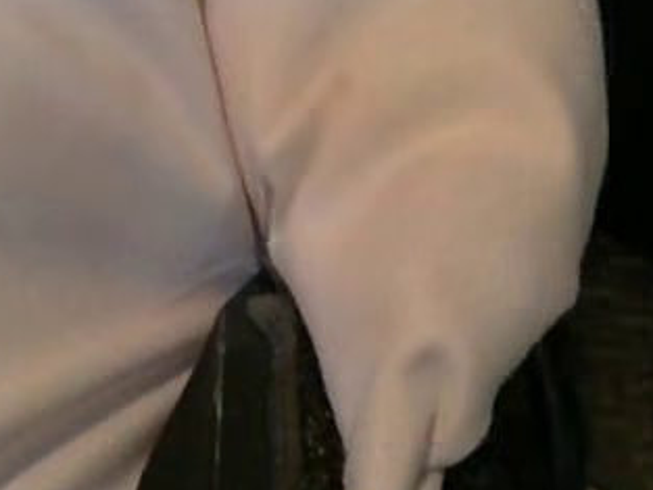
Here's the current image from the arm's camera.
> Give the depth of the surface at (94, 236) relative to the camera. Tell me briefly.
It's roughly 9.2 centimeters from the lens.
> Does the surface at (482, 211) fall at a range of less than 10 centimeters from the camera?
yes
> How far is the surface at (157, 240) from me, looking through this camera? Tell me briefly.
Somewhere near 9.4 centimeters.
> Which is nearer to us in this shot, the surface at (230, 157) or the surface at (280, 488)? Tell me briefly.
The surface at (280, 488).
> Determine the distance from the surface at (176, 370) to the surface at (218, 215). Tell me briefly.
I'd say 1.8 centimeters.
> How far away does the surface at (218, 215) sit from the point where this was shot? Tell me briefly.
Somewhere near 9.6 centimeters.
